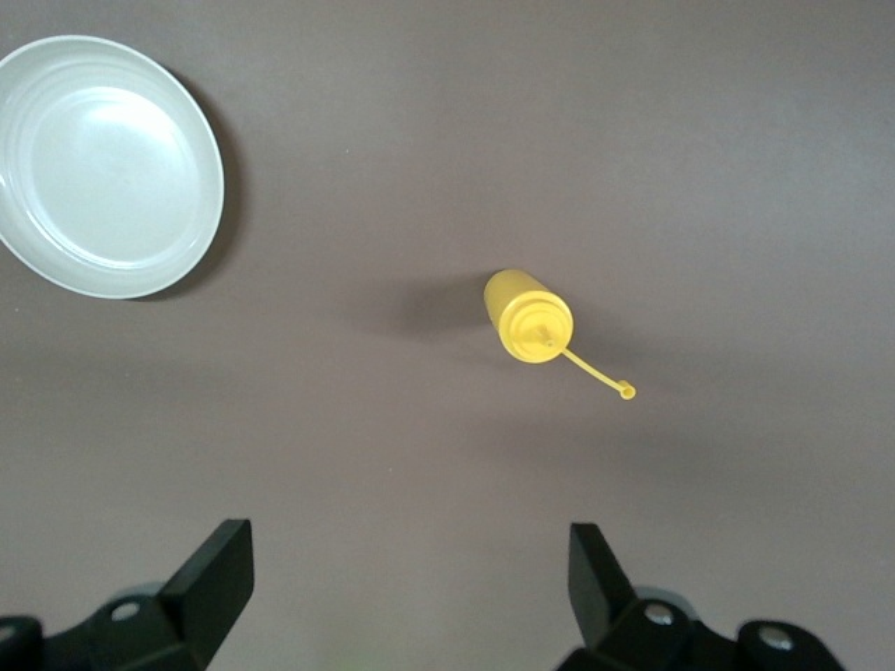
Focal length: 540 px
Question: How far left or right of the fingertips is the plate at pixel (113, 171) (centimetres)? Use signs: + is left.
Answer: +26.5

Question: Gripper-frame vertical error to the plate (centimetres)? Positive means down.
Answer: -16.4

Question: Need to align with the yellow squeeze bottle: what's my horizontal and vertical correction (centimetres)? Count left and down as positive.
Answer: (-6.1, -5.2)

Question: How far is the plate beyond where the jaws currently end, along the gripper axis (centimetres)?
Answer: 30.2

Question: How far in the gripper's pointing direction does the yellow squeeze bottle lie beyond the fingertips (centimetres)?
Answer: 17.9

